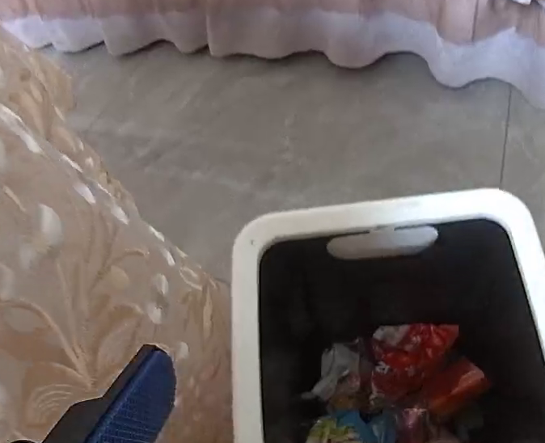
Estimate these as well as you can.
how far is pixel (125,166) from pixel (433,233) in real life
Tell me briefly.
Around 0.615 metres.
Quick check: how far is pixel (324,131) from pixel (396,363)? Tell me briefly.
roughly 0.416 metres
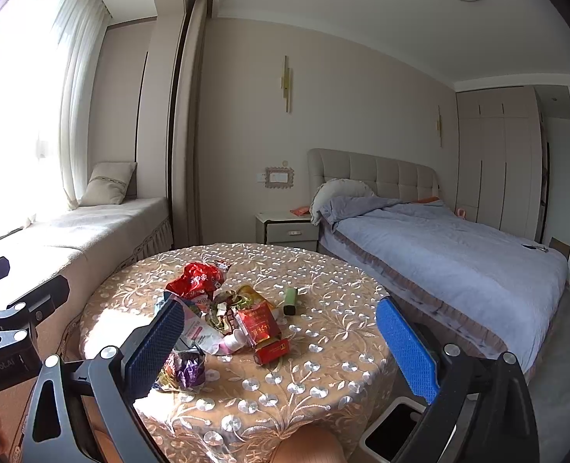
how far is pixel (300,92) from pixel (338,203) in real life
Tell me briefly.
Around 1.176 metres.
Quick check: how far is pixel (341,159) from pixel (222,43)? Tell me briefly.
roughly 1.672 metres
